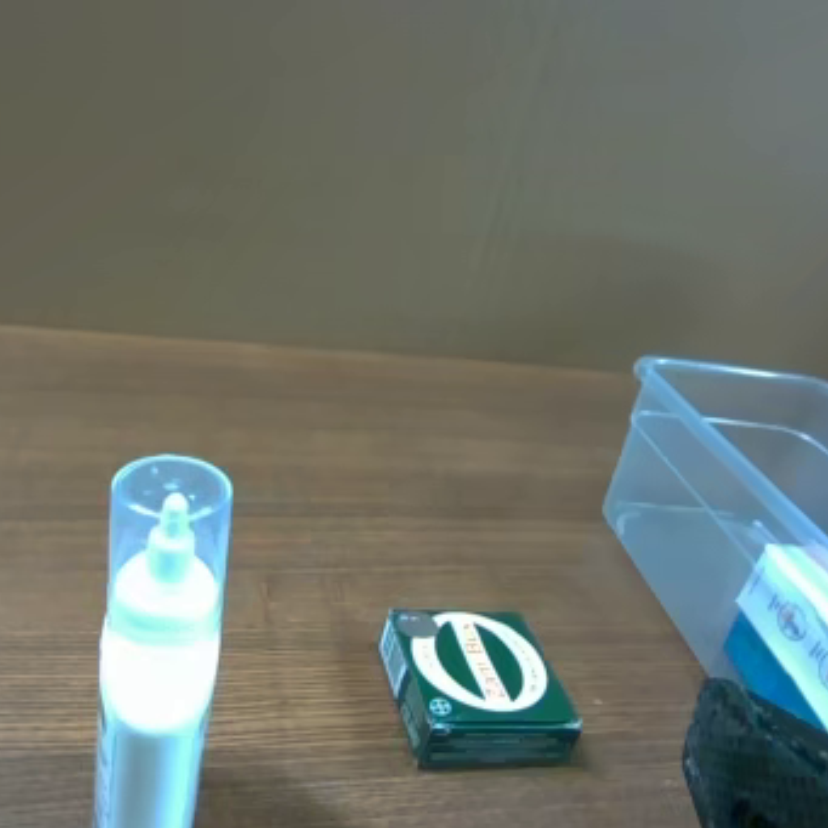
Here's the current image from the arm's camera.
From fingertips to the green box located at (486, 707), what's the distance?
Around 227 mm

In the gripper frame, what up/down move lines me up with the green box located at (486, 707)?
Down: 153 mm

